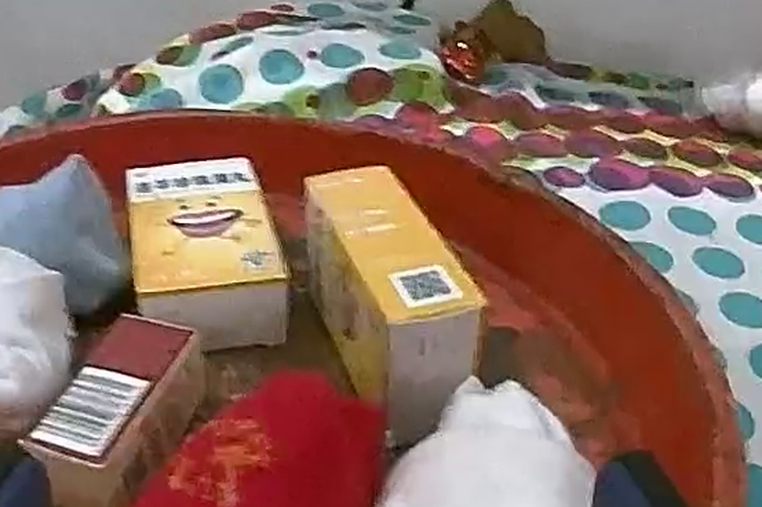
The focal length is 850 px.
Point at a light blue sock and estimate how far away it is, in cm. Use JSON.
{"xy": [59, 218], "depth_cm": 28.6}
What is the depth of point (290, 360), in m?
0.291
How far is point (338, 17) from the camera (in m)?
0.522
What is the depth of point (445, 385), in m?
0.244
